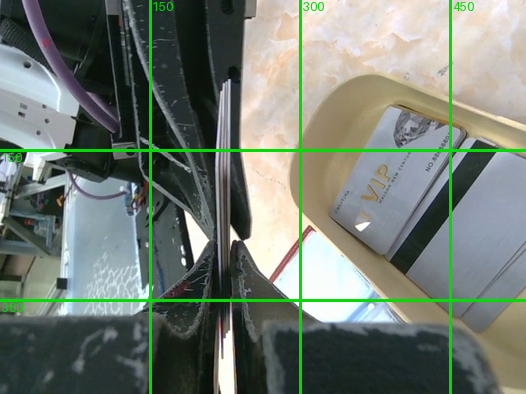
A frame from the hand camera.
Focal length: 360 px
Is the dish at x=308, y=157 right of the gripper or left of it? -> right
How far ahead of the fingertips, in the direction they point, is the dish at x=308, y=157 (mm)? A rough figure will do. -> 110
